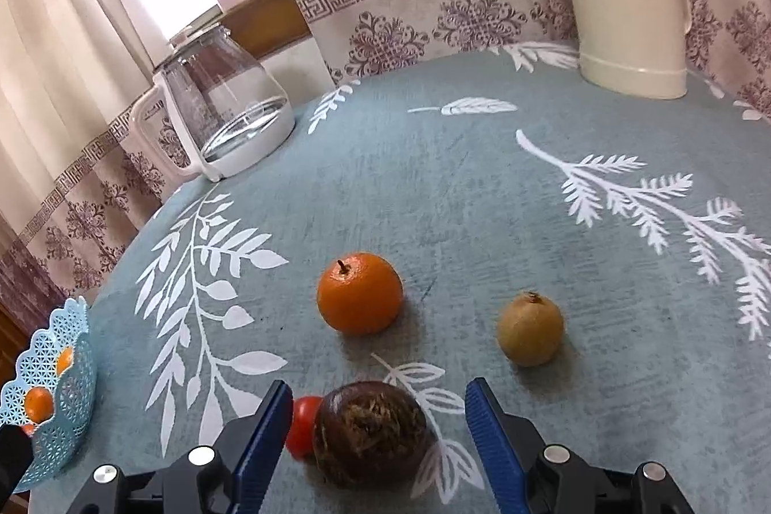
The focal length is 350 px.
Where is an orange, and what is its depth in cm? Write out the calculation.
Pixel: (361, 293)
Endpoints: (317, 293), (402, 293)
Size in pixels = 402 - 317 = 85 px
Actual size ≈ 4.0 cm
Distance from the camera = focal length * actual size / size in pixels = 350 * 4.0 / 85 = 16.5 cm
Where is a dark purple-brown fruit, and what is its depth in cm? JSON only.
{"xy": [370, 438], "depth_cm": 10.9}
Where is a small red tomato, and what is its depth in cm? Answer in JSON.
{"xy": [303, 407], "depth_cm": 13.2}
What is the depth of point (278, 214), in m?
0.28
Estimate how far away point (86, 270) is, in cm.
93.5
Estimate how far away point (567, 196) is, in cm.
17.8
